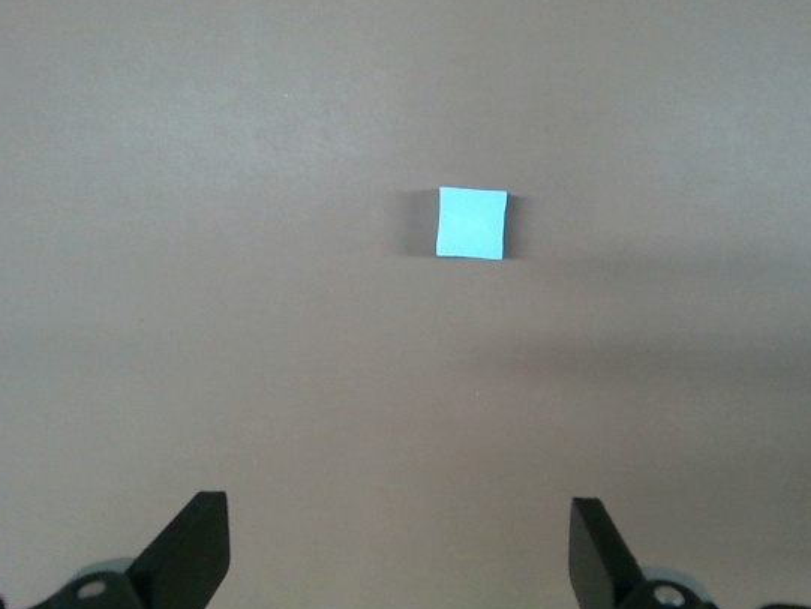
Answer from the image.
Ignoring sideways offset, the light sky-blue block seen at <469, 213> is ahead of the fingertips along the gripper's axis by 35.9 centimetres.
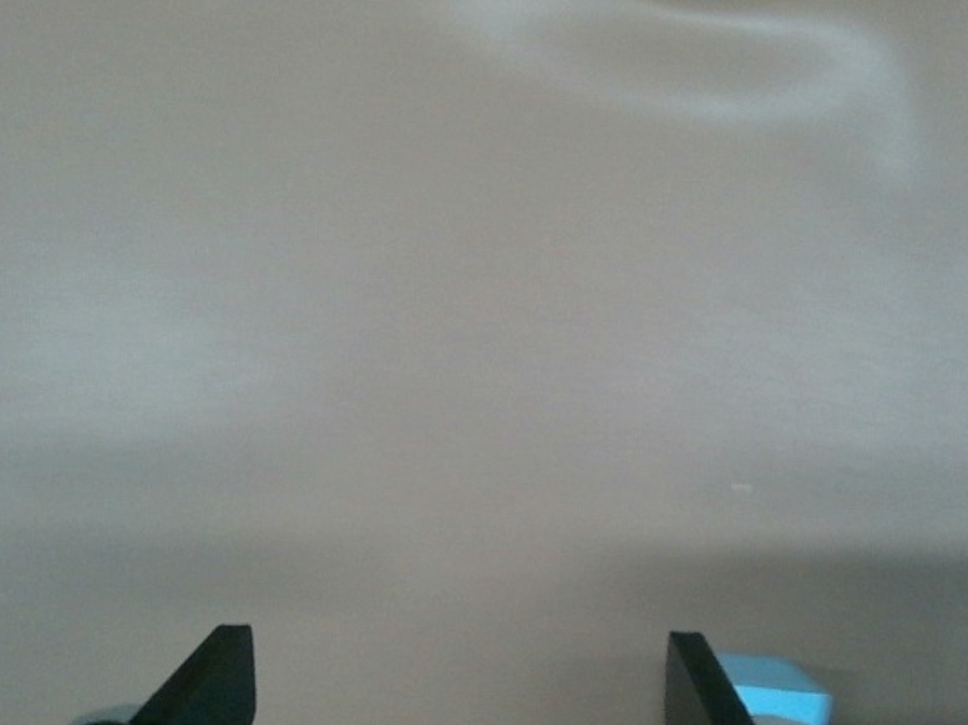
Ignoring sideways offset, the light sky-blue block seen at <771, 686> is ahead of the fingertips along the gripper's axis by 23.5 centimetres.
